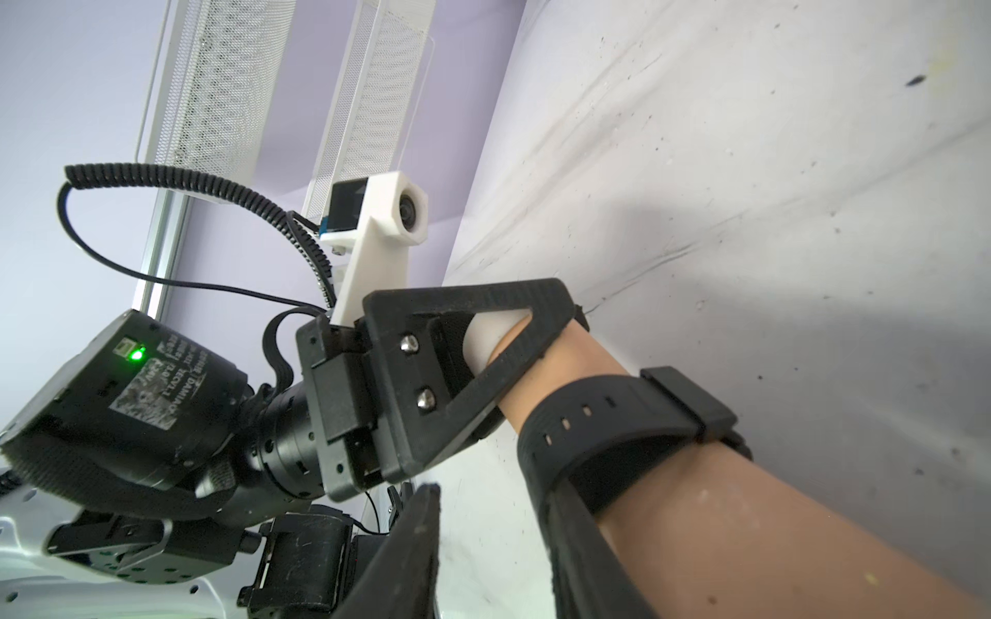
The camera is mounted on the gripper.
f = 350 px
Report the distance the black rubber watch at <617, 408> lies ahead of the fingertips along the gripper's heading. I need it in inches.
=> 0.4 in
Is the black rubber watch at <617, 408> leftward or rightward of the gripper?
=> right
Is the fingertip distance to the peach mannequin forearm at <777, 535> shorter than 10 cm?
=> yes
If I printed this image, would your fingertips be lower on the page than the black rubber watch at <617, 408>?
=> yes
